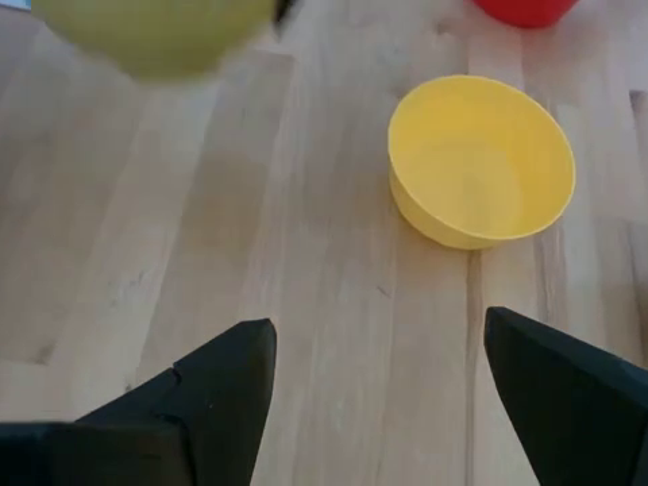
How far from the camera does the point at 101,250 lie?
26.4 cm

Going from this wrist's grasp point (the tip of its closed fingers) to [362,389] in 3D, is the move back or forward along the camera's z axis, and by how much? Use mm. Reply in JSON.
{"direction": "forward", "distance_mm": 136}

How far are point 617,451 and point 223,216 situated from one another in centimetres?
24.7

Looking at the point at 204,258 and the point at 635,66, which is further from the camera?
the point at 635,66

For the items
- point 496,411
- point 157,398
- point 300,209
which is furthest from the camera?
point 300,209

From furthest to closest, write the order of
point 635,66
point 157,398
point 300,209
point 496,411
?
1. point 635,66
2. point 300,209
3. point 496,411
4. point 157,398

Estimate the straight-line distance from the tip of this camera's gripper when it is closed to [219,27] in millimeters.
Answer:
143

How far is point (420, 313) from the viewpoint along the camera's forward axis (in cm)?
26.6

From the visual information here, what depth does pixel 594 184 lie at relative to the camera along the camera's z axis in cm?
31.7

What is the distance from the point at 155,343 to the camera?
9.66 inches

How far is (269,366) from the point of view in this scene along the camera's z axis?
9.7 centimetres

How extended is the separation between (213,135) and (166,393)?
26.1 cm

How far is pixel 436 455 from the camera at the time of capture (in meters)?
0.234

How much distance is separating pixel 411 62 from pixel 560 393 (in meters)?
0.324

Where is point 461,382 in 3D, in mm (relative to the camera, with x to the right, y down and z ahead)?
(80, 82, 251)

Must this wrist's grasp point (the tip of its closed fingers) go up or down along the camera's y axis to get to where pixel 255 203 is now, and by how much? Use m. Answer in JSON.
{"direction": "up", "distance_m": 0.046}

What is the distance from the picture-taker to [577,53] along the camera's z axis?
1.220 feet

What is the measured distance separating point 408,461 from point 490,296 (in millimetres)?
112

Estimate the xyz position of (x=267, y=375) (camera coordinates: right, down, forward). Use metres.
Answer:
(-0.012, 0.029, 0.096)

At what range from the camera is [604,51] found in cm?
37.6

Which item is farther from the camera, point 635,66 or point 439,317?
point 635,66

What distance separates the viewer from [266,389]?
0.095 m

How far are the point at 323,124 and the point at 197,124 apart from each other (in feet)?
0.287

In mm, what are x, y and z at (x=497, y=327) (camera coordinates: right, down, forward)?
(40, 19, 98)

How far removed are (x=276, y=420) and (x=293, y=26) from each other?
0.293m

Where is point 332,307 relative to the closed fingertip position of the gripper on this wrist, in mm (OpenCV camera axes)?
(-8, 18, 154)

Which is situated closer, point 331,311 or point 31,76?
point 331,311
